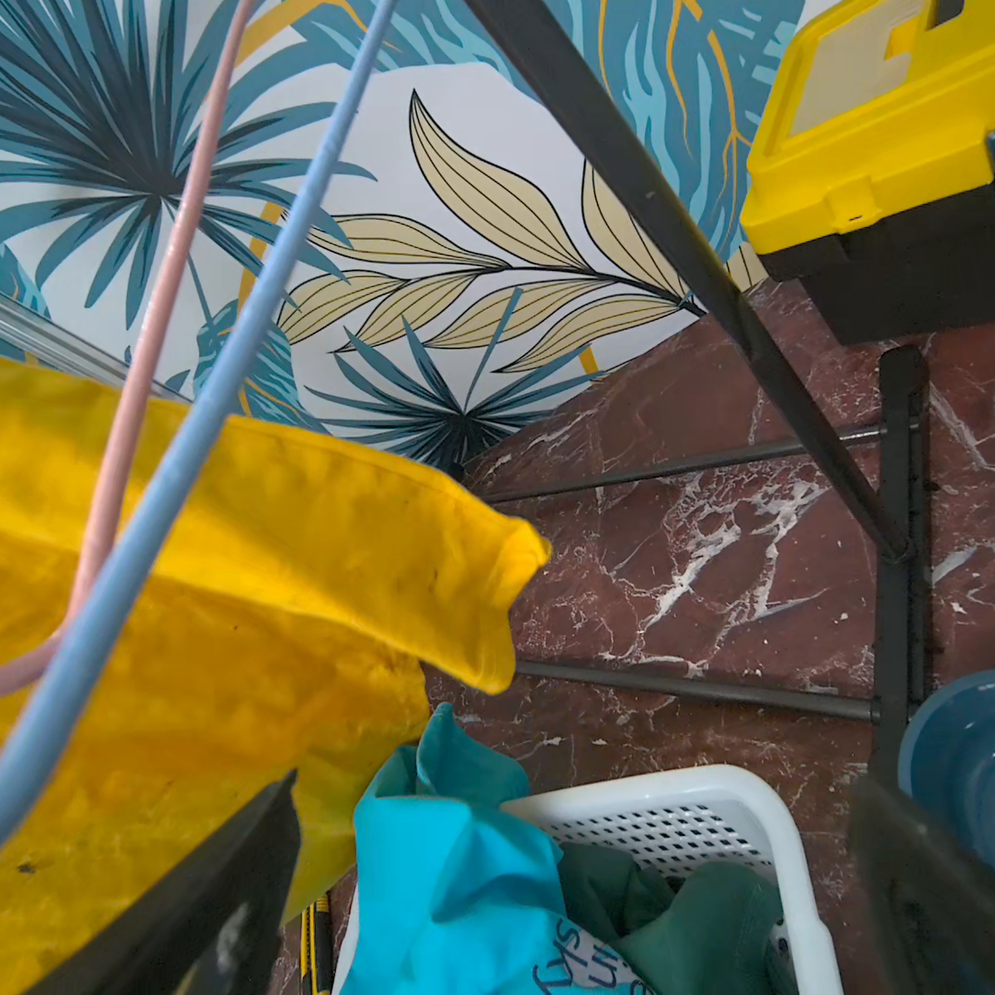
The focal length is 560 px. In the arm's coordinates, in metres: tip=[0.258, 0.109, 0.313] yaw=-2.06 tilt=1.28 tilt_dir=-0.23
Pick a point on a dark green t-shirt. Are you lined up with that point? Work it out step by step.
Dark green t-shirt: at (696, 896)
Spot straight below the gripper: (983, 948)
Error right in the image ~ -0.111 m
Error up in the image ~ 0.020 m
Image right, in the arm's axes = (cos(yaw), sin(yaw)) = (cos(-2.06), sin(-2.06)) = (-0.470, -0.883)
Image up, in the arm's axes = (-sin(yaw), cos(yaw)) = (0.883, -0.470)
Move = error right * image right + error up * image up = -0.111 * (-0.470, -0.883) + 0.020 * (0.883, -0.470) = (0.070, 0.089) m
Goal = tip + move = (0.258, 0.109) + (0.070, 0.089) = (0.328, 0.198) m
Length of the move = sqrt(0.070**2 + 0.089**2) = 0.113 m
Lined up (within 0.02 m)? 0.113 >= 0.02, so no
